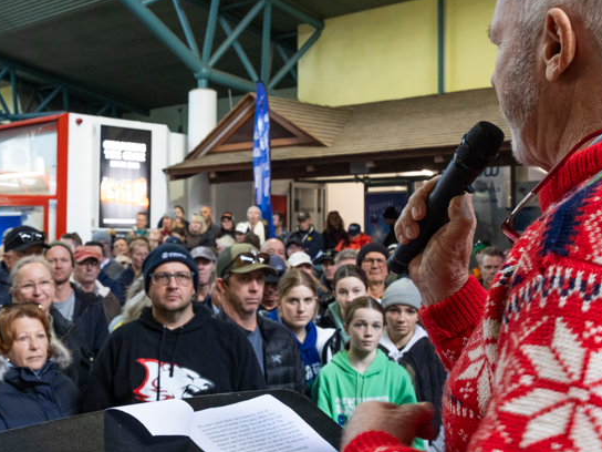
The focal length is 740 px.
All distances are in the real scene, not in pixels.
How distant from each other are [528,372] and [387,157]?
10.5 m

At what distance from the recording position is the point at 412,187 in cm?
1138

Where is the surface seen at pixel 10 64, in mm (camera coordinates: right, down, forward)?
(-6995, -3900, 16830)

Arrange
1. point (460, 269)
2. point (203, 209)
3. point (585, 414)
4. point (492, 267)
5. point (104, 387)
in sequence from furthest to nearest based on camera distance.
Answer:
point (203, 209), point (492, 267), point (104, 387), point (460, 269), point (585, 414)

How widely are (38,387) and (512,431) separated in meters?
2.77

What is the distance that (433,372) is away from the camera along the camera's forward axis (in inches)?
161

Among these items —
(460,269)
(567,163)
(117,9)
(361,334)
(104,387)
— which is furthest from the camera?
(117,9)

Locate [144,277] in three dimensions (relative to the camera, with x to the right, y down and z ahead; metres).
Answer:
(-0.77, 0.25, 3.54)

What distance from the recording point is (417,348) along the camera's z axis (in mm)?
4159

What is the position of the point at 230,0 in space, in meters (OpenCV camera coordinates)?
(-1.28, -4.07, 13.18)

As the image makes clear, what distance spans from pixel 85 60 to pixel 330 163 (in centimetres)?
782

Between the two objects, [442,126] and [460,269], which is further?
[442,126]

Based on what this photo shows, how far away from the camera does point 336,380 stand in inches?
143

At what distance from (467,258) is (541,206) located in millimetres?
340

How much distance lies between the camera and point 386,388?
3.64 meters

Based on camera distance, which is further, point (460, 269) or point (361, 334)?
point (361, 334)

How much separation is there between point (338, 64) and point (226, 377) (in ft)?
36.8

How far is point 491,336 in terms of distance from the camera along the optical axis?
0.88 meters

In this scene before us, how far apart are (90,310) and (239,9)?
9.73 metres

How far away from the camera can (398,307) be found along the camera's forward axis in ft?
13.8

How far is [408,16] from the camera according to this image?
12941 millimetres

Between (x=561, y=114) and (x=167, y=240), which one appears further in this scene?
(x=167, y=240)

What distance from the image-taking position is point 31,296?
3.89 meters
